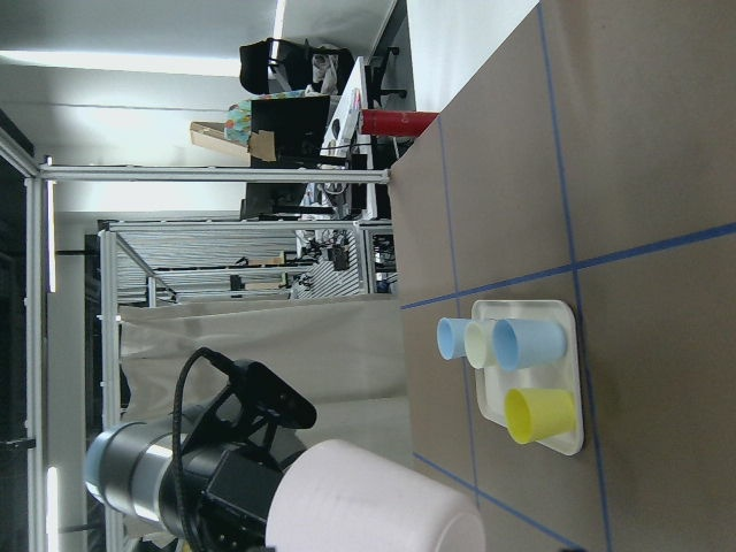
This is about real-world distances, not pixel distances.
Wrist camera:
What's the length of the vector from point x=480, y=205 to point x=682, y=458? A rough figure will do. -> 22 in
For this image, is the camera closer to point x=416, y=451 or not, when compared with point x=682, y=458? Reply YES or NO. -> NO
Does point x=342, y=508 or point x=174, y=321 sit farther from the camera? -> Point x=174, y=321
In terms of distance to the camera, which is greater: point x=480, y=205 or point x=257, y=424? -> Point x=480, y=205
What is the depth value of point x=649, y=232? A rough figure will do. -> 24 in
